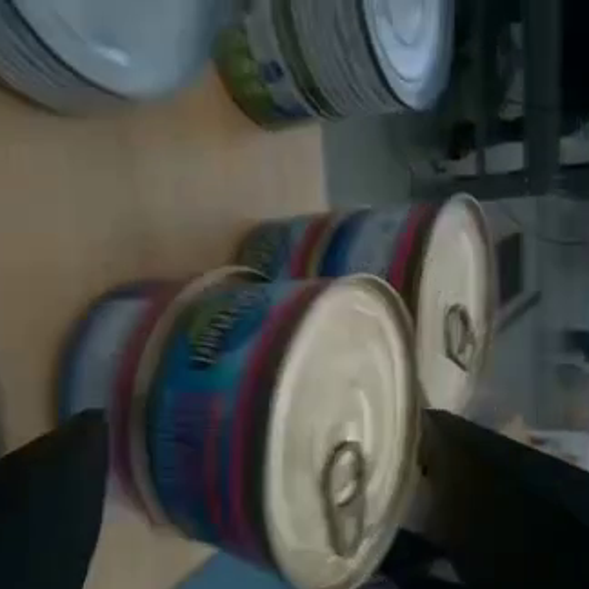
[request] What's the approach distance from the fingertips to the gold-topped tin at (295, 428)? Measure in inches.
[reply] Looks like 0.9 in.
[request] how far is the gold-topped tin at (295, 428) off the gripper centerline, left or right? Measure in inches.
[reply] Close to 0.4 in right.
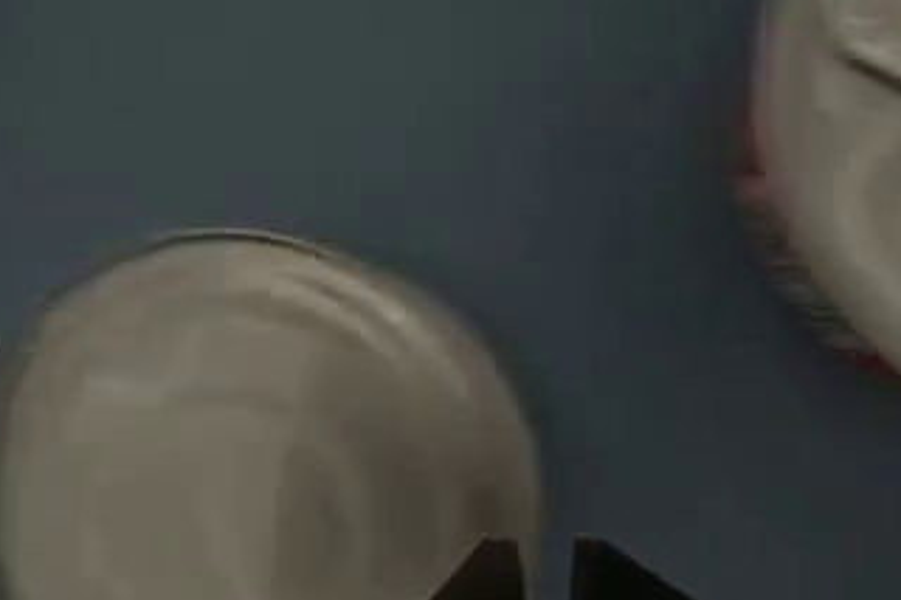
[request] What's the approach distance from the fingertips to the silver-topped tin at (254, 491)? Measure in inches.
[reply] Looks like 0.9 in.
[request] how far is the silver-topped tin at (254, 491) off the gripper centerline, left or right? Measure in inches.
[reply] Close to 1.5 in left.
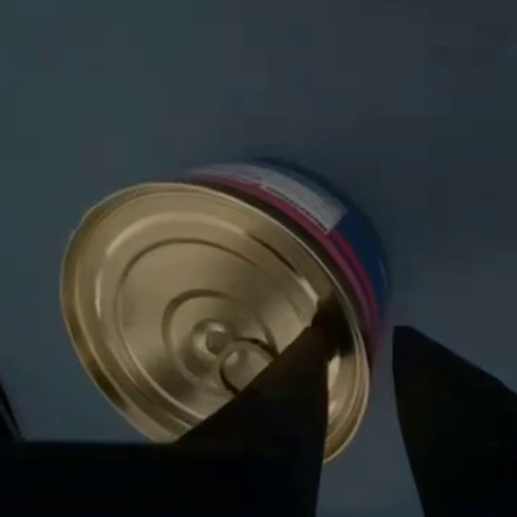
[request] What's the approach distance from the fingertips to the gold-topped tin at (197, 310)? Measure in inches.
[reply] Looks like 0.3 in.
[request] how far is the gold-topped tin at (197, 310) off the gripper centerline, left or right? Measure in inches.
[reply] Close to 1.6 in left.
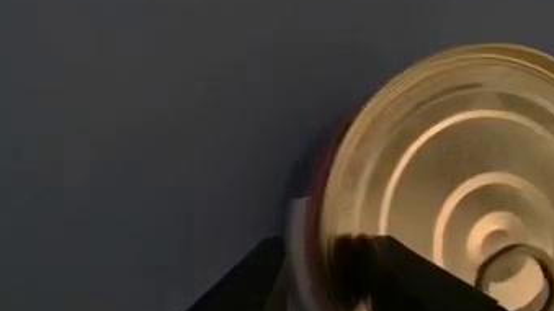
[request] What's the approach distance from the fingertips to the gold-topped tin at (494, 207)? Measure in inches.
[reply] Looks like 0.5 in.
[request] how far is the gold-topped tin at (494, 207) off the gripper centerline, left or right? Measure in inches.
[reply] Close to 1.5 in right.
